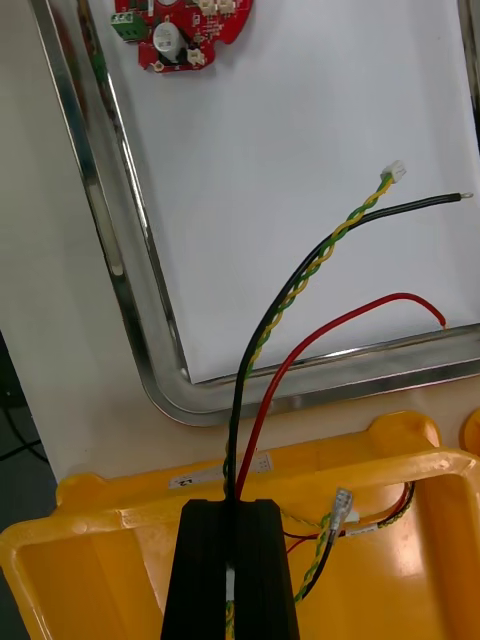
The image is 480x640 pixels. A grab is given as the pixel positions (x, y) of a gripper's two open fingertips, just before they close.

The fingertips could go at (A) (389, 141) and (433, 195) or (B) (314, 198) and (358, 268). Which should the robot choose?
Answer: B

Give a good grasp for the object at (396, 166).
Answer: [[311, 219], [352, 261]]

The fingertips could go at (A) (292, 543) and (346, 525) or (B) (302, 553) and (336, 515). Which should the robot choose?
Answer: A

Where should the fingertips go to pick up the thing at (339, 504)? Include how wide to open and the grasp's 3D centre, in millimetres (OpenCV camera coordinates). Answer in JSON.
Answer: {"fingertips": [[293, 528], [345, 537]], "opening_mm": 33, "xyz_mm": [57, 138, 254]}

